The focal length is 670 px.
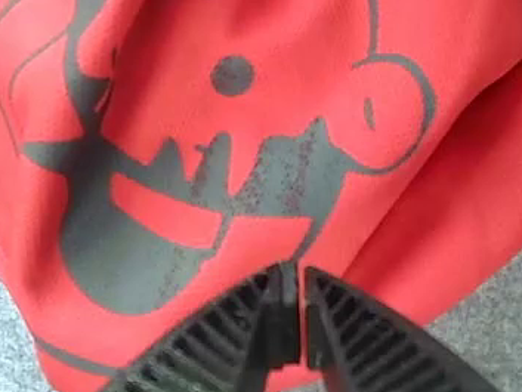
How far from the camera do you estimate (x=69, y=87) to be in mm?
145

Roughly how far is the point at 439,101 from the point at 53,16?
8.6 centimetres

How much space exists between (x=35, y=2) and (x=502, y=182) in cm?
11.7

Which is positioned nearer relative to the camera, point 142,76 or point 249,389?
point 249,389

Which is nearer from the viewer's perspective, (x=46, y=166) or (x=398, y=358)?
(x=398, y=358)

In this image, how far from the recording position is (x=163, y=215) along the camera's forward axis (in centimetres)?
16.1

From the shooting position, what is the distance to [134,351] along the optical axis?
161 mm

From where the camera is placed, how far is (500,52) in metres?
0.149

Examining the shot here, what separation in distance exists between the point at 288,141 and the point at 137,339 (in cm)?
5.8

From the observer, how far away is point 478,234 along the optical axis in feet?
0.523

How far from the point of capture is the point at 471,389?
3.56 inches

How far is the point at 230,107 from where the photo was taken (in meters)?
0.153

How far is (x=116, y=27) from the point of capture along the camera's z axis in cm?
14.1

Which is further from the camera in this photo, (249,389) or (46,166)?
(46,166)

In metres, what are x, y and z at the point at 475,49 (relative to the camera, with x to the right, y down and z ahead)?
(0.048, -0.033, 0.145)

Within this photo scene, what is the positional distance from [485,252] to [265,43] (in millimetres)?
74

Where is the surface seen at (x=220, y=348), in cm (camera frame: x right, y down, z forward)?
(-0.6, 2.4, 10.7)

